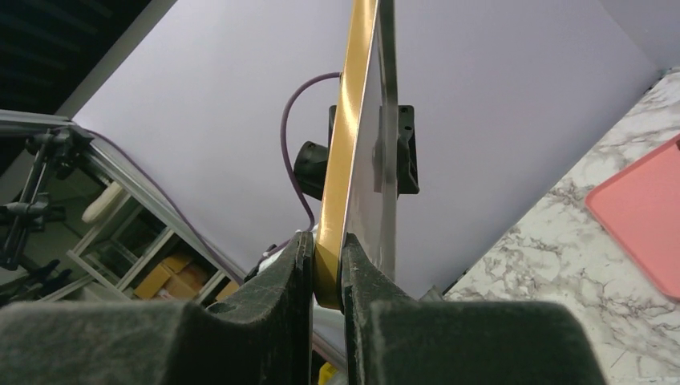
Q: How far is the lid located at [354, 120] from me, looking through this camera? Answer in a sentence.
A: From where the picture was taken, the lid located at [354, 120] is about 5.6 inches away.
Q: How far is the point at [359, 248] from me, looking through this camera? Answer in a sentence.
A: From where the picture was taken, the point at [359, 248] is about 4.7 inches away.
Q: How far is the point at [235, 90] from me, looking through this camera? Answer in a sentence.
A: From where the picture was taken, the point at [235, 90] is about 31.7 inches away.
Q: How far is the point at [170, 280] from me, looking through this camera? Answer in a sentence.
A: From where the picture was taken, the point at [170, 280] is about 107.7 inches away.
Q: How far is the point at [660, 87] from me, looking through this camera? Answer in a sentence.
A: From where the picture was taken, the point at [660, 87] is about 29.3 inches away.
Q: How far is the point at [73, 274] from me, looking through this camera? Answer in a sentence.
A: From where the picture was taken, the point at [73, 274] is about 118.6 inches away.
